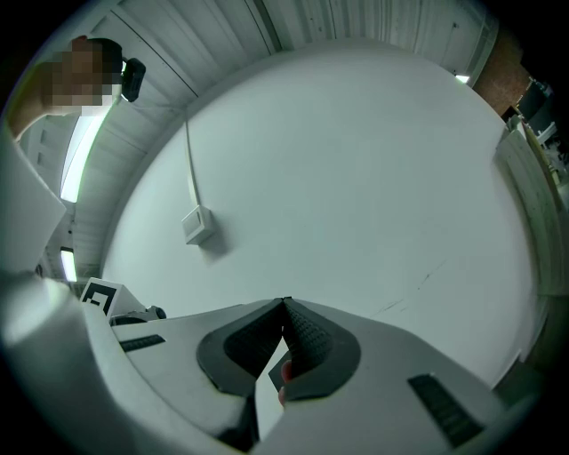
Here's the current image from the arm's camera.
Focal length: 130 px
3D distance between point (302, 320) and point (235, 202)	0.358 m
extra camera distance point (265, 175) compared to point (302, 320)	0.283 m
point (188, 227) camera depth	0.344 m
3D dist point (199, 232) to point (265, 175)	0.241 m
